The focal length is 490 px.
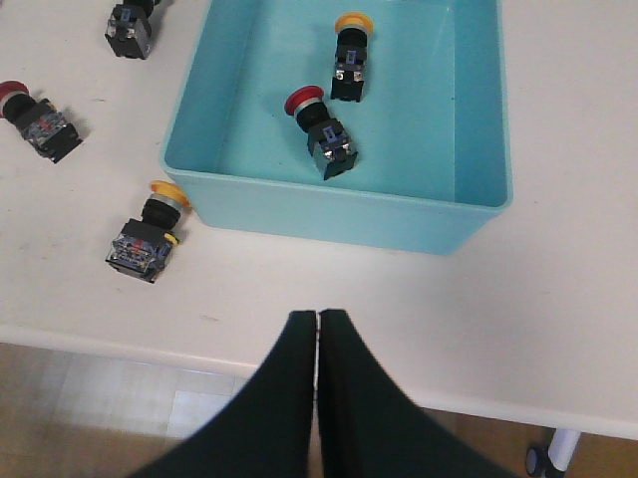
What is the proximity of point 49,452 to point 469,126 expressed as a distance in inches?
43.35

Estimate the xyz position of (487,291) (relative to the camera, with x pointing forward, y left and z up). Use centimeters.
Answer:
(41.4, -13.9, -5.3)

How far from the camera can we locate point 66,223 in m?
0.428

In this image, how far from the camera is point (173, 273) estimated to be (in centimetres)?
41.1

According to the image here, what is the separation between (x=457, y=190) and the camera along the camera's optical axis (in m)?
0.438

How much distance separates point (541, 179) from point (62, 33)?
0.511 metres

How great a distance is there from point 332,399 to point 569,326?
14.98 inches

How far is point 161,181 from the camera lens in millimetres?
411

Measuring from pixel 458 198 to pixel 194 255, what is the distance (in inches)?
9.23

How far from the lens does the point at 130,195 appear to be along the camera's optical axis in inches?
17.42

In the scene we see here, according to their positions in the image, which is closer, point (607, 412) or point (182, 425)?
point (607, 412)

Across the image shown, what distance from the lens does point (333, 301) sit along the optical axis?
40.7 centimetres

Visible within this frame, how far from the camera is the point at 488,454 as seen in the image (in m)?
1.148

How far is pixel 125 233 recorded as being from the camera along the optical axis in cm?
39.0

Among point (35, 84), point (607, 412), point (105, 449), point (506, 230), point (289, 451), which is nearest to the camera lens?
point (289, 451)

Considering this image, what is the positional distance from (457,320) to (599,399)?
12.0cm

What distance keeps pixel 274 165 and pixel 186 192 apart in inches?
4.37

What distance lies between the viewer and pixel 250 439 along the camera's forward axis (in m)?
0.065

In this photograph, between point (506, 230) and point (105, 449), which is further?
point (105, 449)

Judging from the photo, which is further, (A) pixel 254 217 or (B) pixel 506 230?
(B) pixel 506 230

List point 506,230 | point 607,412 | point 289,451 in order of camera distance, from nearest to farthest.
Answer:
point 289,451
point 607,412
point 506,230

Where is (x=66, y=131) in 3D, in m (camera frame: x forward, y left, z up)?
(0.443, 0.231, 0.087)

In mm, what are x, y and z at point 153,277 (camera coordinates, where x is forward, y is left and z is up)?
(400, 139, -40)
